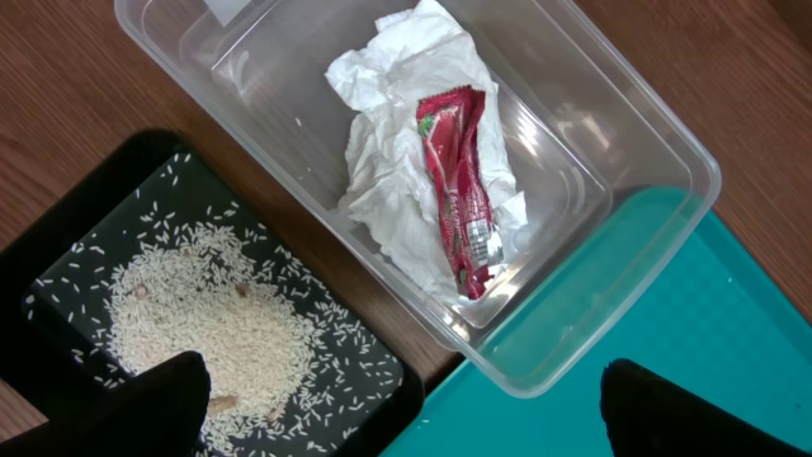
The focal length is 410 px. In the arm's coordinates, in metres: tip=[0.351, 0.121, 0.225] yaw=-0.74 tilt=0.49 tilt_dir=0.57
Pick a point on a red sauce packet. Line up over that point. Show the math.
Red sauce packet: at (449, 112)
Going straight down, the gripper lands at: (366, 276)
Gap right in the picture: about 0.050 m
Gap up in the picture: about 0.114 m
Picture right, in the arm's axes = (cos(yaw), sin(yaw)) = (cos(-0.74), sin(-0.74)) = (0.738, -0.674)
Picture up, in the arm's axes = (-sin(yaw), cos(yaw)) = (0.674, 0.738)
Move = gap right * picture right + gap up * picture up = 0.050 * (0.738, -0.674) + 0.114 * (0.674, 0.738) = (0.114, 0.050) m
Goal = tip + move = (0.351, 0.121) + (0.114, 0.050) = (0.465, 0.171) m
Distance to move = sqrt(0.114^2 + 0.050^2) = 0.124 m
Lined up already (within 0.02 m)? 0.124 >= 0.02, so no
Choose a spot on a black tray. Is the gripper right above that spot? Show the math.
Black tray: at (154, 173)
Going straight down, the gripper lands at: (366, 276)
Gap right in the picture: about -0.158 m
Gap up in the picture: about 0.077 m
Picture right, in the arm's axes = (cos(yaw), sin(yaw)) = (cos(-0.74), sin(-0.74)) = (0.738, -0.674)
Picture up, in the arm's axes = (-sin(yaw), cos(yaw)) = (0.674, 0.738)
Move = gap right * picture right + gap up * picture up = -0.158 * (0.738, -0.674) + 0.077 * (0.674, 0.738) = (-0.065, 0.163) m
Goal = tip + move = (0.351, 0.121) + (-0.065, 0.163) = (0.286, 0.284) m
Distance to move = sqrt((-0.065)^2 + 0.163^2) = 0.175 m
Lined up (within 0.02 m)? 0.175 >= 0.02, so no
